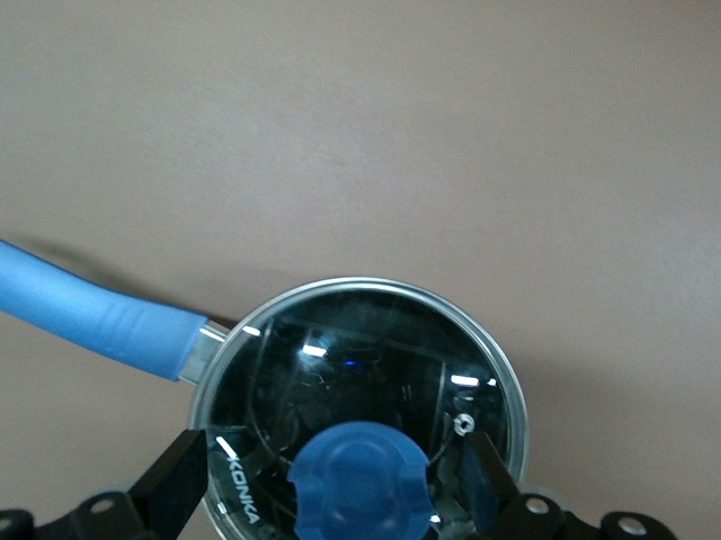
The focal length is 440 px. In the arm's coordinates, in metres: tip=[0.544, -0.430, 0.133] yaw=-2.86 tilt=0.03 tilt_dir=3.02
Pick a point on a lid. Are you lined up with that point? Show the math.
Lid: at (349, 349)
Going straight down, the gripper lands at: (337, 425)
Error right in the image ≈ 0.006 m
Error up in the image ≈ 0.020 m
Image right, in the arm's axes = (cos(yaw), sin(yaw)) = (cos(-2.86), sin(-2.86)) = (-0.961, -0.278)
Image up, in the arm's axes = (-sin(yaw), cos(yaw)) = (0.278, -0.961)
Move = error right × image right + error up × image up = 0.006 × (-0.961, -0.278) + 0.020 × (0.278, -0.961) = (0.000, -0.021) m
Goal = tip + move = (0.544, -0.430) + (0.000, -0.021) = (0.544, -0.451) m
Distance to move = √(0.000² + (-0.021)²) = 0.021 m
Lined up (within 0.02 m)? 0.021 ≥ 0.02, so no
